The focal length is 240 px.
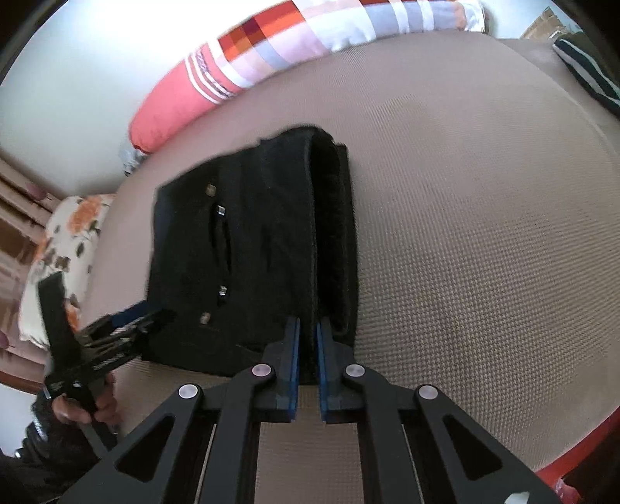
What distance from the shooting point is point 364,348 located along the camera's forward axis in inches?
5.84

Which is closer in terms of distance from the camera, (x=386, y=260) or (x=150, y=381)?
(x=386, y=260)

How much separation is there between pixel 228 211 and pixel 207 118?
0.419m

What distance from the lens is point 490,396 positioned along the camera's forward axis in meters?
0.099

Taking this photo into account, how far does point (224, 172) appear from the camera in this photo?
18.1 cm

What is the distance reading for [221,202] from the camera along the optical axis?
0.597 feet

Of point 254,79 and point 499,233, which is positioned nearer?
point 499,233

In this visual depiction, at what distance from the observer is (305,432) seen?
14.1 cm

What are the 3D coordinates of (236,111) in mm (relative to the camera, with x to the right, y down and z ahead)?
(-134, -286, 373)

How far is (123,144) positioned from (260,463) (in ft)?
2.845

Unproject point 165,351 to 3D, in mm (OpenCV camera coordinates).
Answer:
(-150, 92, 207)

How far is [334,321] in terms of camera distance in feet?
0.474

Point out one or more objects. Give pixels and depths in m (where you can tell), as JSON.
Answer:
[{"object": "pants", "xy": [248, 248], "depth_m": 0.161}, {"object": "floral pillow", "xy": [62, 252]}]

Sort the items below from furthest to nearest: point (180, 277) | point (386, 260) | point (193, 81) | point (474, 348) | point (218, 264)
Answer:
point (193, 81)
point (180, 277)
point (218, 264)
point (386, 260)
point (474, 348)

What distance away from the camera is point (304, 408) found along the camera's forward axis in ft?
0.488

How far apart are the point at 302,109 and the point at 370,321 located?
285 millimetres

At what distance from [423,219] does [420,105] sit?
153mm

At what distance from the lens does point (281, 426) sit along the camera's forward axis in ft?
0.491
